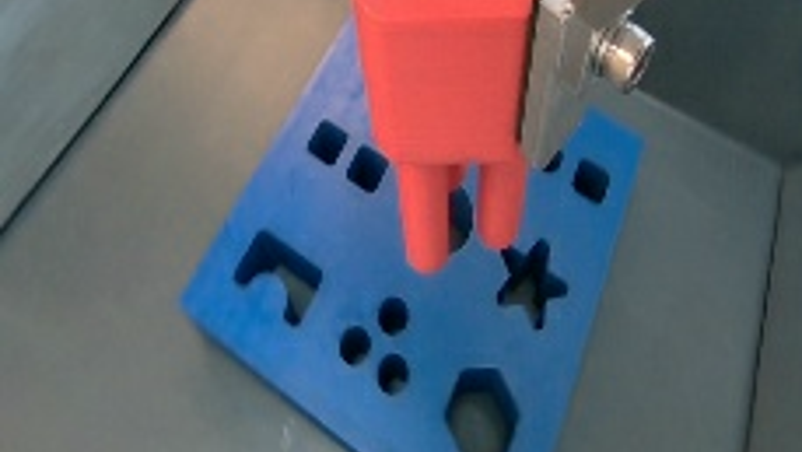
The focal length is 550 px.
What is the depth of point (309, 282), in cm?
37.3
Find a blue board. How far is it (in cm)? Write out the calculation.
Location: (457, 387)
Opposite edges: (224, 226), (584, 353)
Size in pixels = √((584 - 224)² + (353 - 226)²) = 382 px
True size ≈ 23.5 cm
Distance from the camera = focal length × true size / size in pixels = 550 × 23.5 / 382 = 33.8 cm
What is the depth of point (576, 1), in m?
0.103
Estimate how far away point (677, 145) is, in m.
0.447
